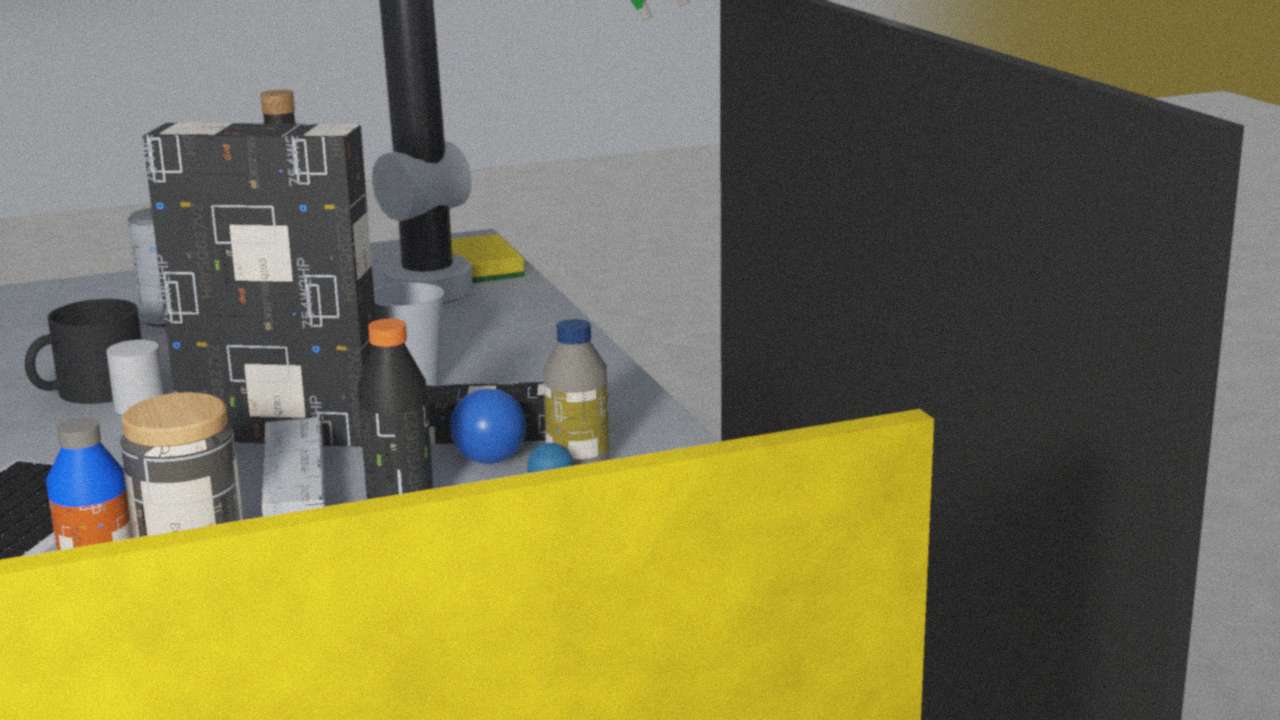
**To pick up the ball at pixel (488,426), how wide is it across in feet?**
0.2

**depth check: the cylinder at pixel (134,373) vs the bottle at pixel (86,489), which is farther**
cylinder

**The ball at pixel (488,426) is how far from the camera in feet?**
4.8

